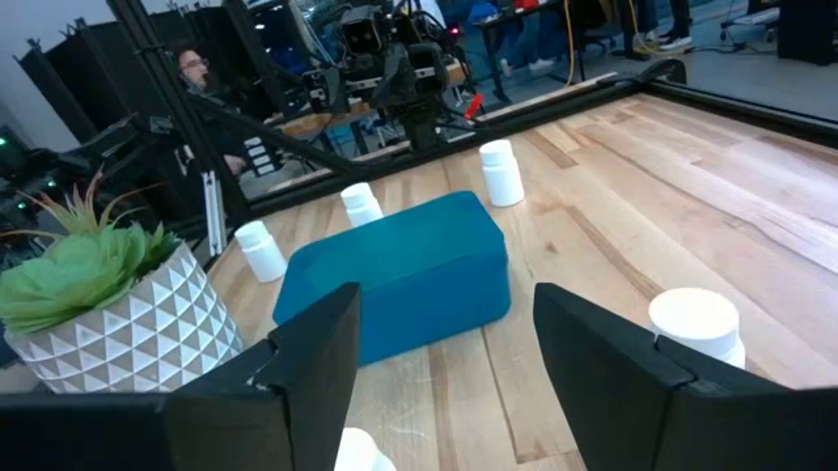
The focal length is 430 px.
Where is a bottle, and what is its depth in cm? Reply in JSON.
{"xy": [502, 174], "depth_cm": 48.6}
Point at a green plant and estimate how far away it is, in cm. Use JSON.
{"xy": [97, 259], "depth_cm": 29.8}
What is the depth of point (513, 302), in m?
0.35
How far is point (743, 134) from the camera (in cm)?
47.2
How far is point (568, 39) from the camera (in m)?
4.18
